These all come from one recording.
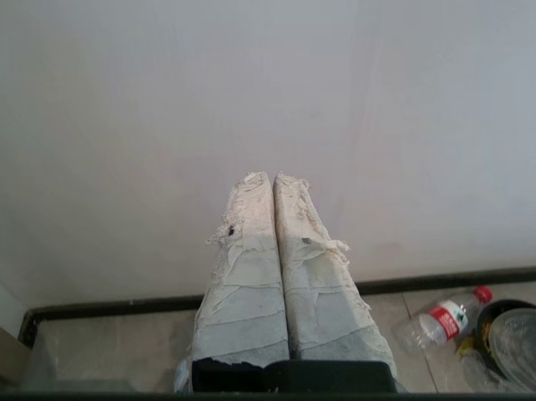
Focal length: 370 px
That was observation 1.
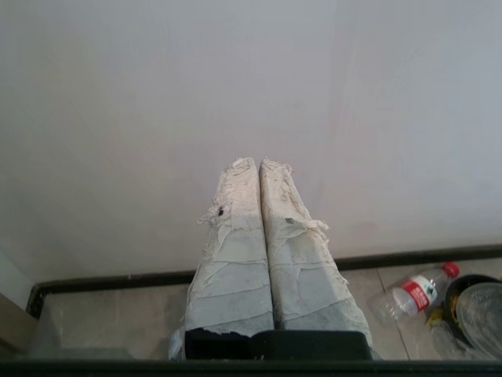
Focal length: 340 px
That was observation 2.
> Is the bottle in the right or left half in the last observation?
Right
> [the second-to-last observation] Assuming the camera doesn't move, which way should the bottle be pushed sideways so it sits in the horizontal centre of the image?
Left
